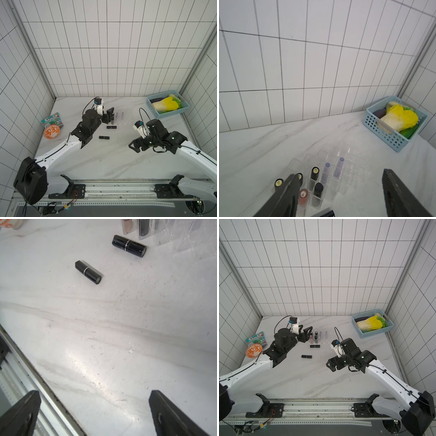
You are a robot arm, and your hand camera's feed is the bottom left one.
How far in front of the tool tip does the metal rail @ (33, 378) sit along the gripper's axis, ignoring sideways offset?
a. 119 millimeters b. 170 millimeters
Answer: b
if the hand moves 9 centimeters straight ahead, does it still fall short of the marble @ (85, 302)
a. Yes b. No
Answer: a
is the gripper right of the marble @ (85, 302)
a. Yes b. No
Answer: a
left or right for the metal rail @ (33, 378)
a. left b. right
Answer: a
